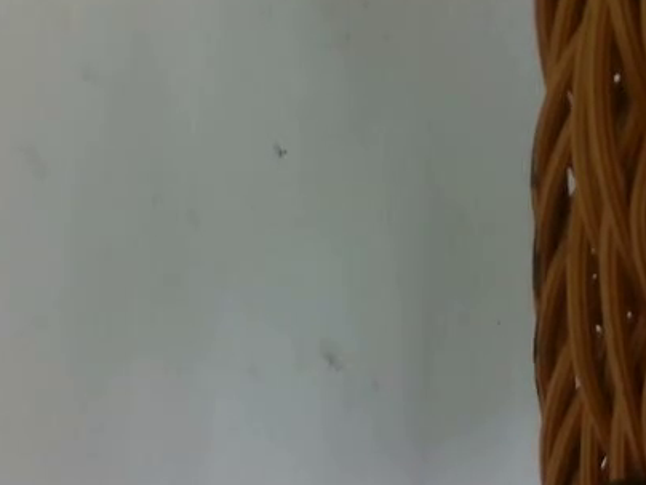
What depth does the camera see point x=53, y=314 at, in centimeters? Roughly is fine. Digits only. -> 23
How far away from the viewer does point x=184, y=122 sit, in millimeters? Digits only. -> 244
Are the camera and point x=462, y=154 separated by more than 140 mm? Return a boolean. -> true
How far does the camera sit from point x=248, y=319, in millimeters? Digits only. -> 254
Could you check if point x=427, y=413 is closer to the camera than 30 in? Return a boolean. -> true
